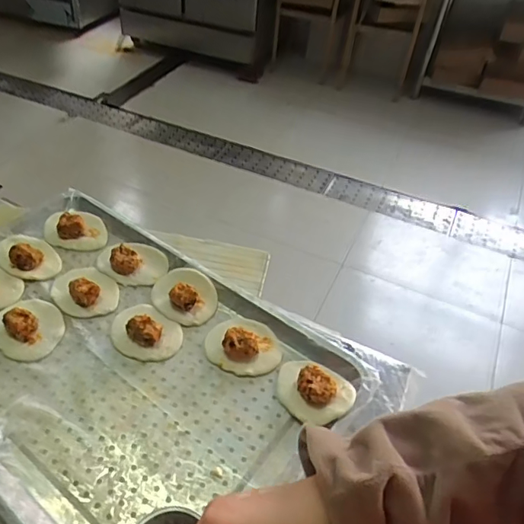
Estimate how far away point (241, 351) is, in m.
0.624
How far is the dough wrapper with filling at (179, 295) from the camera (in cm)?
69.1
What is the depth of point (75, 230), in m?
0.773
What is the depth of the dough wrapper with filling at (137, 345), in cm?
64.8
